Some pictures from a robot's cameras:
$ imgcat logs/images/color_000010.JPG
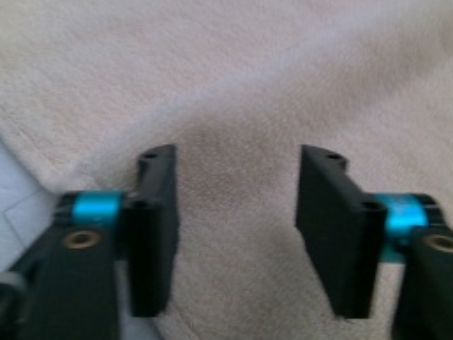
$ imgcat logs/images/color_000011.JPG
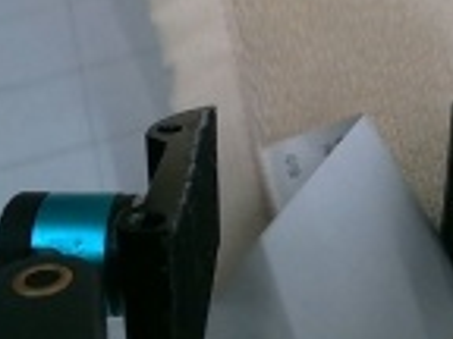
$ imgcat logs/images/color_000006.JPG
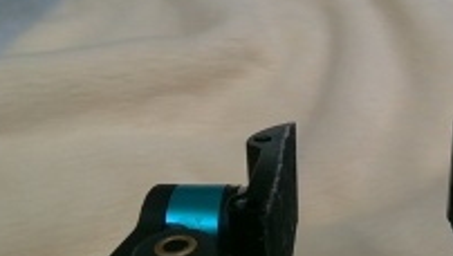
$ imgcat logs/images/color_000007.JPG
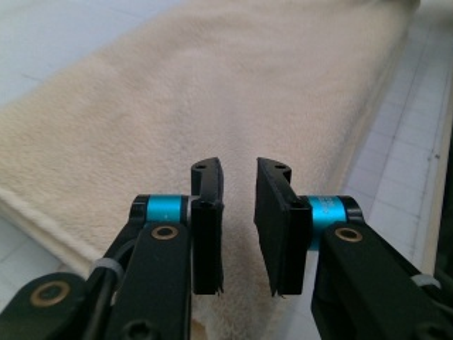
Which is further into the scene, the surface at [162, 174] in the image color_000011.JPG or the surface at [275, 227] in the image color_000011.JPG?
surface at [275, 227] in the image color_000011.JPG

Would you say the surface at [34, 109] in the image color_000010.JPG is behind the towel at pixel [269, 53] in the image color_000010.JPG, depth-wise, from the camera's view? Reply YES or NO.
NO.

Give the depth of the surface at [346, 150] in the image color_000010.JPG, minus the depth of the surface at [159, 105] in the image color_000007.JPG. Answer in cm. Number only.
-6.0

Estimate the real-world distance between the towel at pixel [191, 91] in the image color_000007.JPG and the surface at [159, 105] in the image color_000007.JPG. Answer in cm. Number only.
2.7

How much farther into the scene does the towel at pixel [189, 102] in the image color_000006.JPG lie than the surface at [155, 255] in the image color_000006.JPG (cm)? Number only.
18.9

